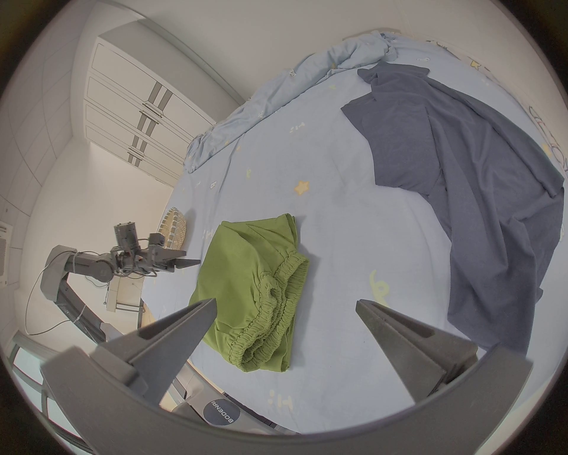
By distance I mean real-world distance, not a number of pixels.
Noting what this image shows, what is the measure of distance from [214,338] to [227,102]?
181.1 centimetres

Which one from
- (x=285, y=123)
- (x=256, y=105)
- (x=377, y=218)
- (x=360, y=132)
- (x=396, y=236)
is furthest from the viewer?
(x=256, y=105)

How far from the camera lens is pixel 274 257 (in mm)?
252

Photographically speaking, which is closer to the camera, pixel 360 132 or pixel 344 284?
pixel 344 284

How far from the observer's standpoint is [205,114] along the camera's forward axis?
1038 millimetres

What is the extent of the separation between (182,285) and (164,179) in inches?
87.05

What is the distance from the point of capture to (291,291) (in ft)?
0.71

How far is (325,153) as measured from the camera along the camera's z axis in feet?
1.02

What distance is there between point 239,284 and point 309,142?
357mm

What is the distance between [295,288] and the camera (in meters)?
0.22

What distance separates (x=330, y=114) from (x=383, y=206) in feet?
1.04

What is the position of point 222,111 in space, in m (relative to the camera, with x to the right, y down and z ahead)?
(-0.580, -1.086, 1.162)

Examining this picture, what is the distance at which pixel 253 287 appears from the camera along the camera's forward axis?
0.24 m

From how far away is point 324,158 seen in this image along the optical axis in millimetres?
305

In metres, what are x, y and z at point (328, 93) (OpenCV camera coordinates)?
(0.151, -0.454, 0.405)

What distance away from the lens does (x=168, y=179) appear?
1.89 m

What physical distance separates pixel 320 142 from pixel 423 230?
287 millimetres

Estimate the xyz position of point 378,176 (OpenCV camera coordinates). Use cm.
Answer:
(15.3, -8.2, 21.7)

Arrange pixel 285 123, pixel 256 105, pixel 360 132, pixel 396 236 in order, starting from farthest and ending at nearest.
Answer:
pixel 256 105
pixel 285 123
pixel 360 132
pixel 396 236

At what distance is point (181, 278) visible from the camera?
1.572 feet

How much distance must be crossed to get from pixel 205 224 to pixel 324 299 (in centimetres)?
46.4

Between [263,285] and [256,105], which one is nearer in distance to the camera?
[263,285]

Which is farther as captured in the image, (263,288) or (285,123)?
(285,123)
